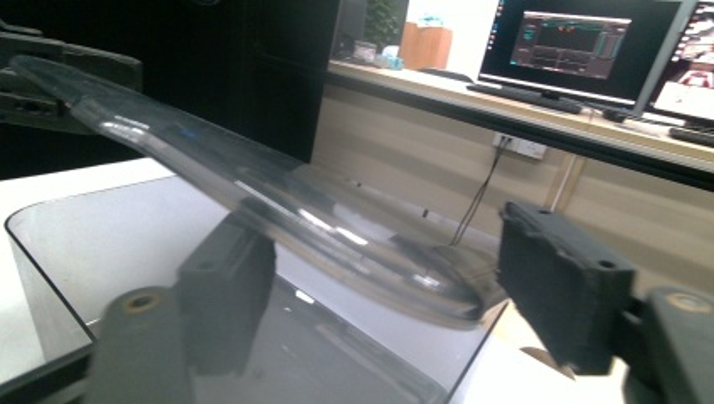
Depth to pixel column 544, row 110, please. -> roughly 127.3 centimetres
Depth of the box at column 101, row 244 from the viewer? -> roughly 23.9 centimetres
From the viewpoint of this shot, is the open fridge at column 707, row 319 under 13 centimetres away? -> This photo doesn't show any open fridge.
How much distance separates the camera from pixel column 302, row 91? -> roughly 131.4 centimetres
